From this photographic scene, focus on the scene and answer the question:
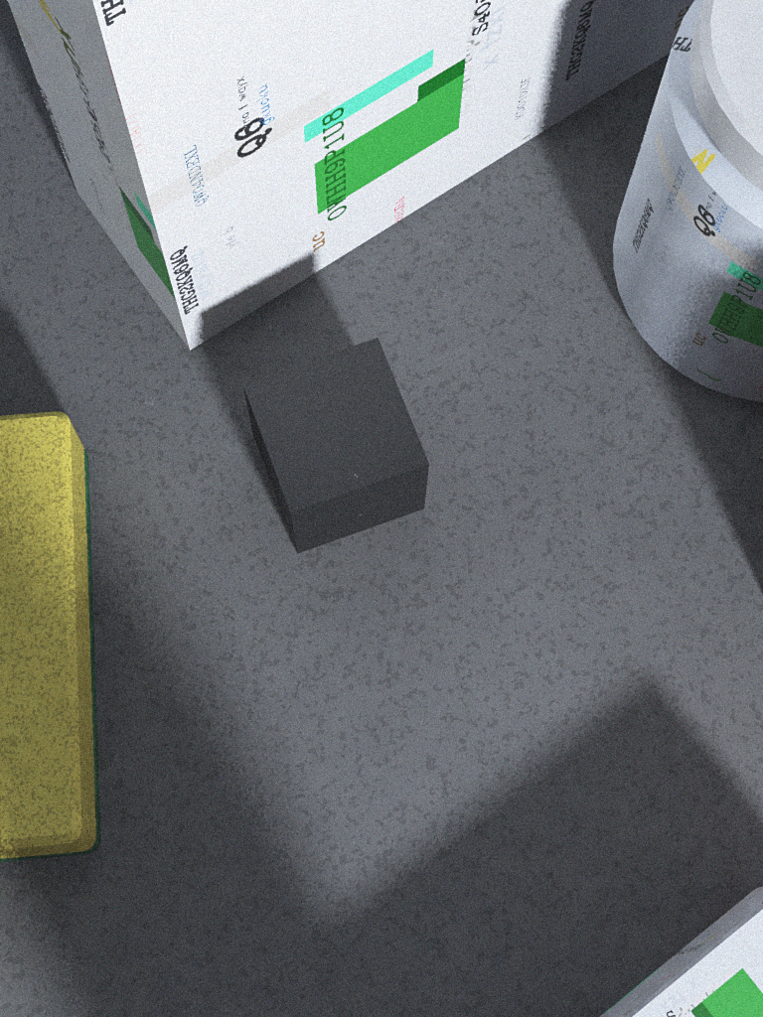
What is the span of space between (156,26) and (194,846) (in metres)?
0.20

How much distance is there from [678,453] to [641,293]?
4.5cm

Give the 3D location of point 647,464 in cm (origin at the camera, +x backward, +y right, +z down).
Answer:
(-41.4, 7.2, -1.2)

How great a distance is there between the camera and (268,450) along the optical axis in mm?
376

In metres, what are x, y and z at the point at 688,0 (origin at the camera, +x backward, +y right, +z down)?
(-0.430, 0.086, -0.143)

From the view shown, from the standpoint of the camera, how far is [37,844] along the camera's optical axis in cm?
35.5

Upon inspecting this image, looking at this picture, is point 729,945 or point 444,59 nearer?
point 729,945

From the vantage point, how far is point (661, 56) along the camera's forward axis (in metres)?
0.45

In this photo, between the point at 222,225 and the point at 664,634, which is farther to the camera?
the point at 664,634

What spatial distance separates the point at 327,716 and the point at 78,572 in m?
0.07

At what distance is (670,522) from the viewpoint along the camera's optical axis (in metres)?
0.41

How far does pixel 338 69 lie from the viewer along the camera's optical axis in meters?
0.35

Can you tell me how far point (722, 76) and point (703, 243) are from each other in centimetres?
4.5

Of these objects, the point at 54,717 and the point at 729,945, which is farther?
the point at 54,717

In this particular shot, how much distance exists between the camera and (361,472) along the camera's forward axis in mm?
374

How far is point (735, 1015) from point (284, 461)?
16.4cm

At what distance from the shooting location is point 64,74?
345 mm

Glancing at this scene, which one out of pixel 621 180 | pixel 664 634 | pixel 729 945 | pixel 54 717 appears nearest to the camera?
pixel 729 945

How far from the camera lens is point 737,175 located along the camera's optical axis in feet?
1.10

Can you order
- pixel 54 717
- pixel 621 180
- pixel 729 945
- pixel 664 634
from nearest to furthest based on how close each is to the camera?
pixel 729 945 → pixel 54 717 → pixel 664 634 → pixel 621 180

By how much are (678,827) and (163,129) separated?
0.21 m

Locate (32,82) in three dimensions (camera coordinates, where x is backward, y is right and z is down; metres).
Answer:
(-0.449, -0.102, -0.125)

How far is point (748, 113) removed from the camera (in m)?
0.32
